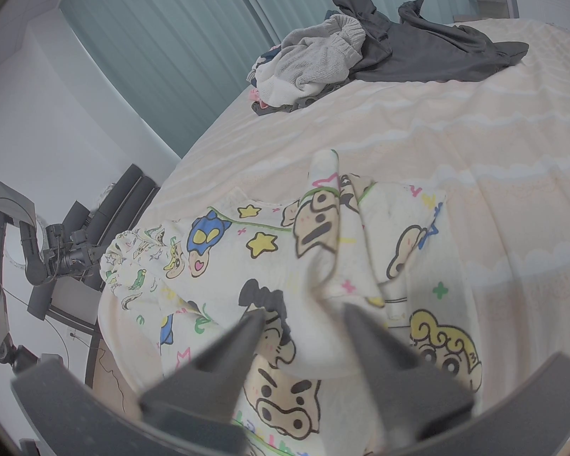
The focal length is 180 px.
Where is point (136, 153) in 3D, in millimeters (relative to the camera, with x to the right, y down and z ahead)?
(-1577, -737, 1532)

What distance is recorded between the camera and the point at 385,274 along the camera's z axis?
0.303 feet

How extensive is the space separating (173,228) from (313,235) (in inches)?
8.93

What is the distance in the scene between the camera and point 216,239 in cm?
14.7

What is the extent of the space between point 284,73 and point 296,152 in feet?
0.72

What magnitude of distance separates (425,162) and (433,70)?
22.7cm

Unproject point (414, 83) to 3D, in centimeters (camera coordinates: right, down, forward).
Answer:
(20.0, -22.4, 19.3)

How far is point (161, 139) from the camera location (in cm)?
177.7

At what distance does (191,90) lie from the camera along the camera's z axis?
1.33 meters

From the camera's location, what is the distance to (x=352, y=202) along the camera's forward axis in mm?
100

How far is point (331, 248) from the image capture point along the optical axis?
0.294 feet

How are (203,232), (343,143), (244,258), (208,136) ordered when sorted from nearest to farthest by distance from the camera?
1. (244,258)
2. (203,232)
3. (343,143)
4. (208,136)

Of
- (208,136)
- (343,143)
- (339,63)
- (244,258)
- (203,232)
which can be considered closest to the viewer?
(244,258)

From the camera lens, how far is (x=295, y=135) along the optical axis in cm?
25.6

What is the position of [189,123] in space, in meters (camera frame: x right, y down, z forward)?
(-1.022, -1.073, 1.641)

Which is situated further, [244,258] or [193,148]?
[193,148]

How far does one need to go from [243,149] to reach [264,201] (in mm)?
185

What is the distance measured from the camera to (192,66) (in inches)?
44.84

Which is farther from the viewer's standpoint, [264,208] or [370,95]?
[370,95]

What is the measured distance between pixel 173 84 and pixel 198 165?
1.66 m

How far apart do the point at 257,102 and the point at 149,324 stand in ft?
1.74

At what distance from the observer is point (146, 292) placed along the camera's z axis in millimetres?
201

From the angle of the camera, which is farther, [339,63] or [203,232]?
[339,63]
